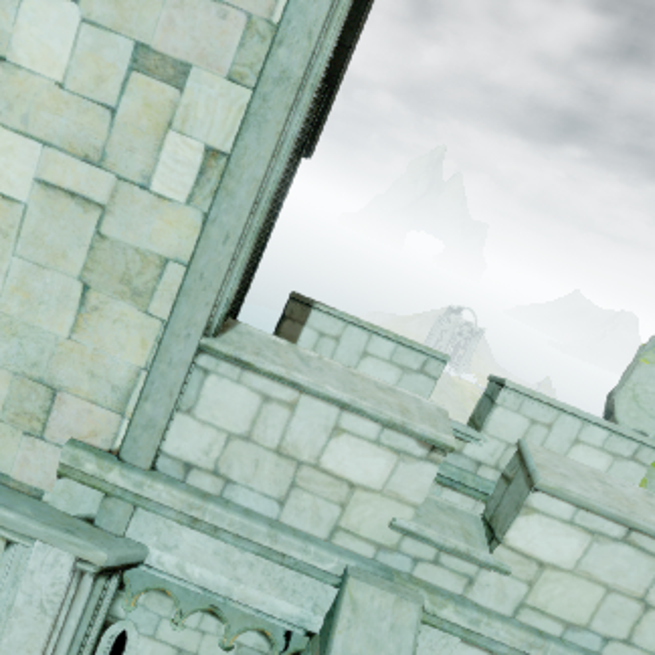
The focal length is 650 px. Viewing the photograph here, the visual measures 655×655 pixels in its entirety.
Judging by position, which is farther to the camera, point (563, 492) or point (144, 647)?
point (144, 647)

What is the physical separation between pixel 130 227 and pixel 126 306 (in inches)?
24.3

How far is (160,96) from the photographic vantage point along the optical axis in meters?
4.67

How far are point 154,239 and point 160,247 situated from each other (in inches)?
3.0

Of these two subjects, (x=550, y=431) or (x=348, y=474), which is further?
(x=550, y=431)

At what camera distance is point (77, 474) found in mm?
5132

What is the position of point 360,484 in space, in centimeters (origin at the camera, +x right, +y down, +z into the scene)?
(25, 130, 534)

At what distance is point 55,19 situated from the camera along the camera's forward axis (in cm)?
453

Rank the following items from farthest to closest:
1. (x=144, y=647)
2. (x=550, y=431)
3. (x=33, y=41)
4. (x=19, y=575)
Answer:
(x=550, y=431)
(x=144, y=647)
(x=19, y=575)
(x=33, y=41)

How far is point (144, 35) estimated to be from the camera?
4583 mm

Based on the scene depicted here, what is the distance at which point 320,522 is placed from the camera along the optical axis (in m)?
5.40

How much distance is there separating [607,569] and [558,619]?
0.60 metres

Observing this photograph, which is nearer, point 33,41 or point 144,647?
point 33,41

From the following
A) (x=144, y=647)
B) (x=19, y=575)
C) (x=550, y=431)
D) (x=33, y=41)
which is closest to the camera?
(x=33, y=41)

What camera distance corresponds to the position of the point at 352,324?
8541 mm

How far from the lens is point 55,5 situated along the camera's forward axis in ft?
14.8

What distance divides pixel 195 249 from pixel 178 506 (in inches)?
82.3

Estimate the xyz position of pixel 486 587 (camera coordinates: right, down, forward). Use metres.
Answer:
(1.30, 2.19, 5.55)

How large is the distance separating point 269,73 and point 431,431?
2961mm

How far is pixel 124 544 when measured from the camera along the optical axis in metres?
5.24

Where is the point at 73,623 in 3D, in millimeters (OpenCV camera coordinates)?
(-2250, 2622, 5384)

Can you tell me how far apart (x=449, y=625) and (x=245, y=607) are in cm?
177

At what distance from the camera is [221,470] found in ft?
17.3
